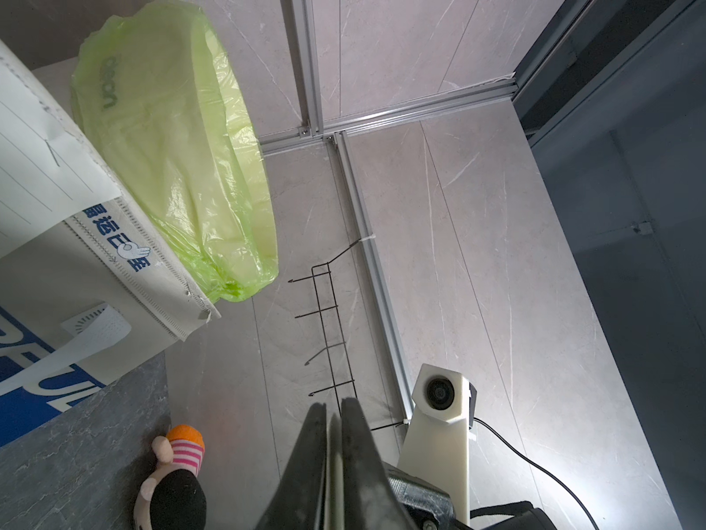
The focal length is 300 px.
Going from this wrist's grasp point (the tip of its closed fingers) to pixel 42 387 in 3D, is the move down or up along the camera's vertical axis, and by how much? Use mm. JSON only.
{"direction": "down", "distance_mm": 28}

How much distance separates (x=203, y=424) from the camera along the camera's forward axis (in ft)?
2.10

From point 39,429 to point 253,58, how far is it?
1.916ft

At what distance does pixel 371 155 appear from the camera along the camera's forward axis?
763 mm

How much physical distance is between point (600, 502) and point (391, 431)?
43.0 cm

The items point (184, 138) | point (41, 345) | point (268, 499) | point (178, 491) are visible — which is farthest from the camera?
point (268, 499)

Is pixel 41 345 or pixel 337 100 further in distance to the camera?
pixel 337 100

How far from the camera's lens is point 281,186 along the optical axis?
73.8cm

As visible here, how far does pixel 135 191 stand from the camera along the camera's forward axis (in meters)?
0.21

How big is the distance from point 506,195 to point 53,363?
83.9 cm

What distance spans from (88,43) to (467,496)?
417 mm

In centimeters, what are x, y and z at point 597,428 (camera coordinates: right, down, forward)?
(51.1, 32.0, 67.2)

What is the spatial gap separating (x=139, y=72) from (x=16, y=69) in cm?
13.2

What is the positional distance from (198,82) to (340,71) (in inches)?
18.29

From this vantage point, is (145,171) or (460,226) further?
(460,226)

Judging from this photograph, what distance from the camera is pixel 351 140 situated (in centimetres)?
76.9

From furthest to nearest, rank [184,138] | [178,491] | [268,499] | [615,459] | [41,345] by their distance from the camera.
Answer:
[615,459] > [268,499] > [178,491] > [184,138] > [41,345]

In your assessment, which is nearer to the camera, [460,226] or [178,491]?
[178,491]

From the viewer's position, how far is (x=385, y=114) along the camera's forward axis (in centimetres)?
75.7

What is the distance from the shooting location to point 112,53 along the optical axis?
215 millimetres

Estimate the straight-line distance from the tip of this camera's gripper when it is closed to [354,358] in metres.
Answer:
0.60

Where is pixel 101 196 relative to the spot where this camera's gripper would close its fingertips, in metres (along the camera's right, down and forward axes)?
(-0.124, -0.080, 0.047)

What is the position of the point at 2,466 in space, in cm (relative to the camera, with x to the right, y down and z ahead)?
(-36.0, 19.4, 28.8)

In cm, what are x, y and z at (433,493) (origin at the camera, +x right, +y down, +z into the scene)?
(4.1, 11.0, 16.1)

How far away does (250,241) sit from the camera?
0.26 m

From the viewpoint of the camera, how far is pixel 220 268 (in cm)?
26.5

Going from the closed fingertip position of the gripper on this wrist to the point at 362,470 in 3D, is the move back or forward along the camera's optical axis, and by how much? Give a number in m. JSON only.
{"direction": "back", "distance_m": 0.027}
